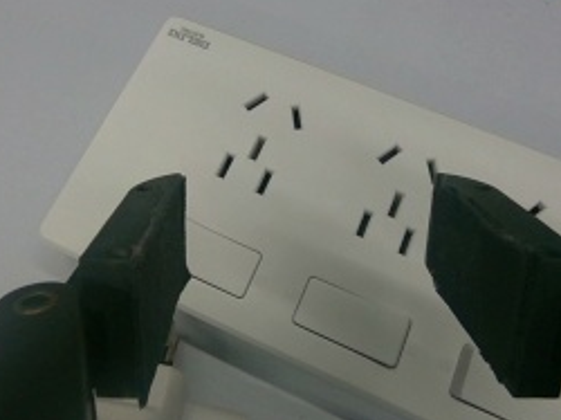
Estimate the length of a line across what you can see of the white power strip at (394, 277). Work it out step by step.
Physical size ≈ 9.3 cm
Edges: (342, 415), (453, 123)
Size in the image = √((453 - 342)² + (415 - 123)²) = 312 px
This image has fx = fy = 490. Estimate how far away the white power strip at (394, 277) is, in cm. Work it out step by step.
Depth = focal length · physical size / size in the image = 490 · 9.3 / 312 = 14.6 cm
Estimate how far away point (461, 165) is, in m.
0.14
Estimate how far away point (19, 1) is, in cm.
20.0
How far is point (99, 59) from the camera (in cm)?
19.0
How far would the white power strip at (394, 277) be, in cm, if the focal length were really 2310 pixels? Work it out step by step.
Depth = focal length · physical size / size in the image = 2310 · 9.3 / 312 = 68.9 cm
